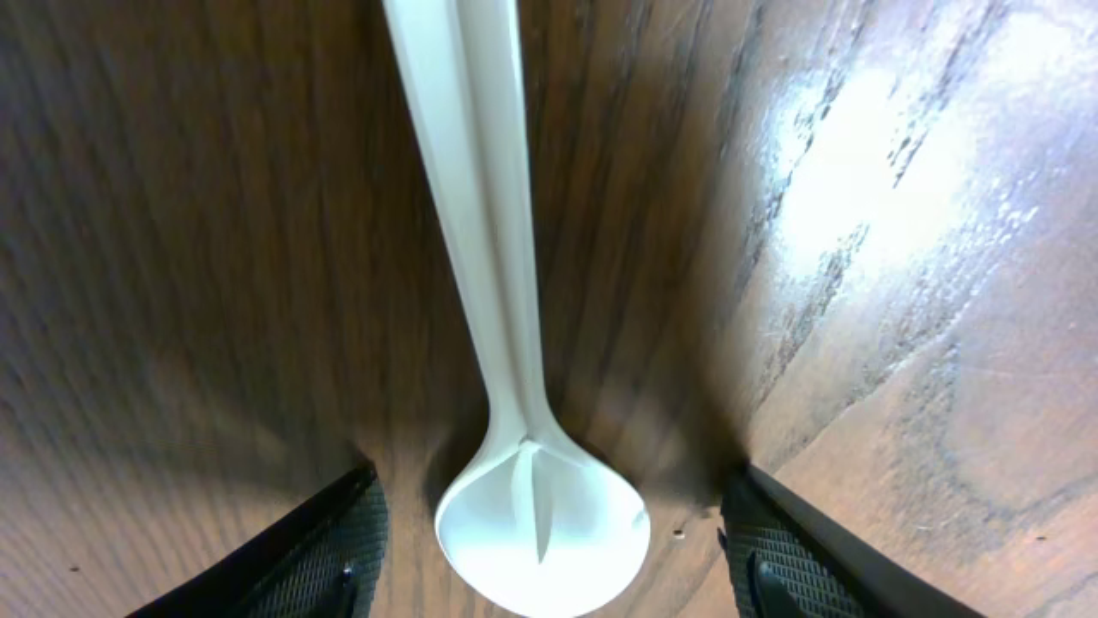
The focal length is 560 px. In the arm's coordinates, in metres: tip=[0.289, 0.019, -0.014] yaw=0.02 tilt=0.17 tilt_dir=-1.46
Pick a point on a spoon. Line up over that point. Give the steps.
Spoon: pixel (542, 526)
Where the gripper would land: (542, 508)
Error right in the picture ≈ 0.000 m
Error up in the picture ≈ -0.005 m
Picture right, in the arm's axes = (cos(yaw), sin(yaw)) = (cos(0.02), sin(0.02)) = (1.000, 0.020)
Picture up, in the arm's axes = (-sin(yaw), cos(yaw)) = (-0.020, 1.000)
Move = error right × picture right + error up × picture up = 0.000 × (1.000, 0.020) + (-0.005) × (-0.020, 1.000) = (0.000, -0.005) m
Goal = tip + move = (0.289, 0.019) + (0.000, -0.005) = (0.289, 0.014) m
Distance to move = √(0.000² + (-0.005)²) = 0.005 m
Already lined up (within 0.02 m)? 0.005 < 0.02, so yes
